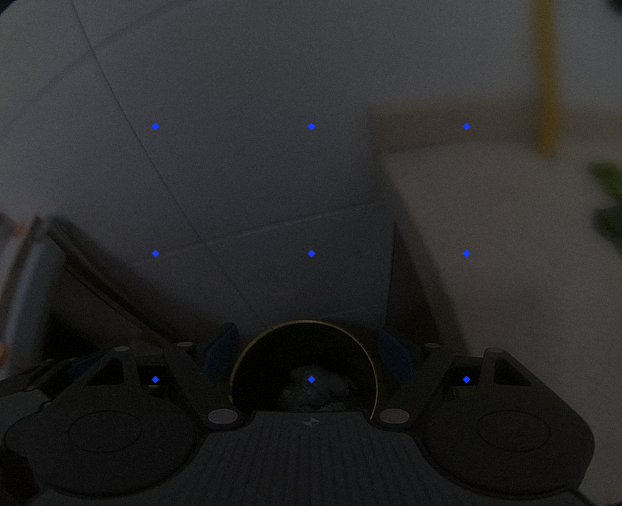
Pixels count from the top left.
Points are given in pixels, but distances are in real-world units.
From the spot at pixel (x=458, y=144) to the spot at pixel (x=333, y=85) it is 12.9 centimetres.
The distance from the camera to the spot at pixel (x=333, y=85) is 19.9 centimetres.
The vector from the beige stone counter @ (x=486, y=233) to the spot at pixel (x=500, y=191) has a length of 5.3 centimetres.
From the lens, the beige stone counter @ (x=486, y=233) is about 18.1 centimetres away.
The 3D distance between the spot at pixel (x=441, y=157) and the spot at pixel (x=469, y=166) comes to 2.8 centimetres.
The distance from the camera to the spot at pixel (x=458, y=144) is 23.3 centimetres.
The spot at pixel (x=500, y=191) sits 20.0 centimetres from the camera.
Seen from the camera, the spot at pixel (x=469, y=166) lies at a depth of 22.2 centimetres.
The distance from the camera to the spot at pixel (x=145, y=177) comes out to 23.9 centimetres.
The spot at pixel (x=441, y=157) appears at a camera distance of 23.5 centimetres.
